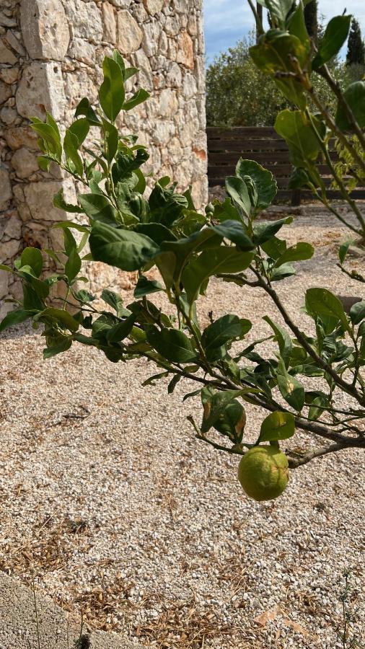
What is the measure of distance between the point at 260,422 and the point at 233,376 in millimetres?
2260

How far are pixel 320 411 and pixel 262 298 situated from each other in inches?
155

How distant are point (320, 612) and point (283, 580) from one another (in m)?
0.17

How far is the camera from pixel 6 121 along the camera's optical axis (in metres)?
3.83

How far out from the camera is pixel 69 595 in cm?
195

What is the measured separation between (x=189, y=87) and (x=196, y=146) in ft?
2.00

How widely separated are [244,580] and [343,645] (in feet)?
1.38

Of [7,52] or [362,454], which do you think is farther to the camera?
[7,52]

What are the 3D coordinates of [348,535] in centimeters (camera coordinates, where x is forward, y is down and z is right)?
(221, 85, 67)

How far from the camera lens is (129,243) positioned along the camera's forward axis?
49 centimetres

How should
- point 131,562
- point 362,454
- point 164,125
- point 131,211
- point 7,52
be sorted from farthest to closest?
1. point 164,125
2. point 7,52
3. point 362,454
4. point 131,562
5. point 131,211

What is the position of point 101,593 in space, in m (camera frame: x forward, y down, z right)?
(1.96, 0.97, -0.29)

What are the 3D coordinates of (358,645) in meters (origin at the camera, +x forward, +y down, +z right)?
(1.72, 1.01, 0.55)

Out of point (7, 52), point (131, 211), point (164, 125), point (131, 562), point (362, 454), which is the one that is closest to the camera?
point (131, 211)

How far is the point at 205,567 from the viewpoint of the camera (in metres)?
2.07

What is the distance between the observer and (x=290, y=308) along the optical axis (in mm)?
4602

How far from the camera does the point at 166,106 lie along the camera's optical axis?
5113mm

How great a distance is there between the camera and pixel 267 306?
469cm

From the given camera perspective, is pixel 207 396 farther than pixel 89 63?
No

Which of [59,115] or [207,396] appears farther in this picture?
[59,115]

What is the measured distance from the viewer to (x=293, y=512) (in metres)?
2.35

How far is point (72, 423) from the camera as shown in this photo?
3.02 m

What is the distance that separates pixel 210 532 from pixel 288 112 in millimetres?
2014
